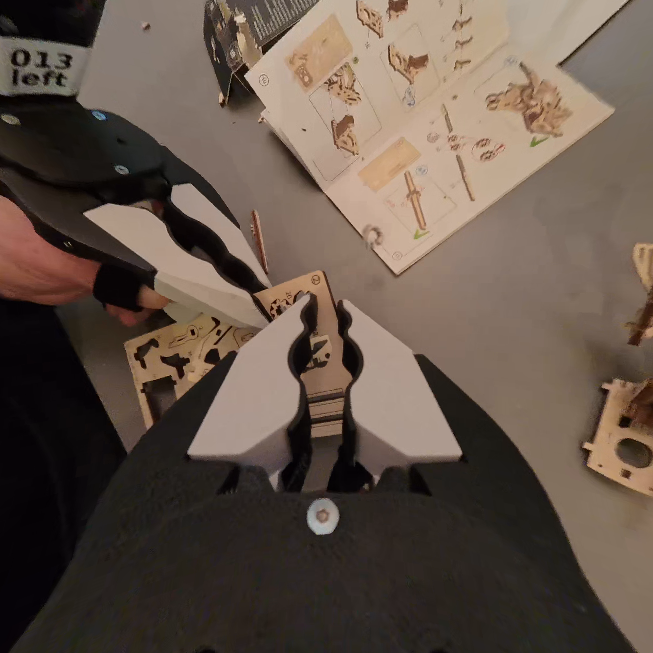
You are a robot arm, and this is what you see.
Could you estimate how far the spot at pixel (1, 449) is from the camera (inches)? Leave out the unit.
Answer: 7.5
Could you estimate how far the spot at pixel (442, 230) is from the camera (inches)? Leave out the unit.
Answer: 7.2
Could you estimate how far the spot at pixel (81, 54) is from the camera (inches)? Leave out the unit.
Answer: 5.0
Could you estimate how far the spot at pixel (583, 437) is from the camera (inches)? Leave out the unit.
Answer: 5.7
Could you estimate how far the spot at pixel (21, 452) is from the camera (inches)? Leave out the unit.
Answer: 7.9
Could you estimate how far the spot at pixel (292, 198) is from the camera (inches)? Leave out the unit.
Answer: 8.6
